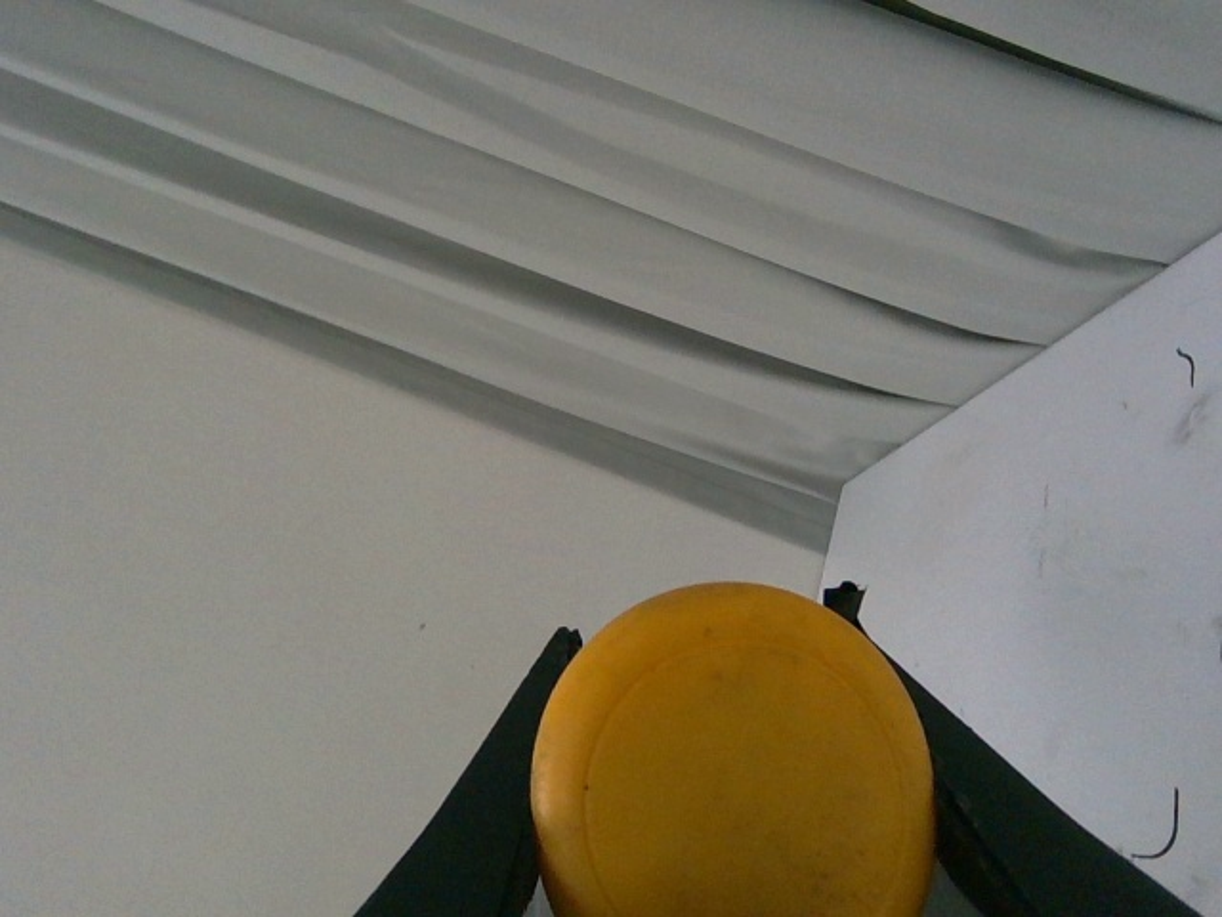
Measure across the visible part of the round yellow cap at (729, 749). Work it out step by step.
Physical size ≈ 3.7 cm
Opposite edges: (533, 749), (927, 749)
Apparent size = 927 - 533 = 394 px
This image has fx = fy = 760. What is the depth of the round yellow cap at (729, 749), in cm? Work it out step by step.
Depth = focal length · physical size / apparent size = 760 · 3.7 / 394 = 7.1 cm
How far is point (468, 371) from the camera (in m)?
0.92
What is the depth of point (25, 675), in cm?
79.1
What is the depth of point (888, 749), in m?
0.07
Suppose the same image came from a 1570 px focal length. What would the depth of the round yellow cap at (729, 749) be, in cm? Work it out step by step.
Depth = focal length · physical size / apparent size = 1570 · 3.7 / 394 = 14.7 cm
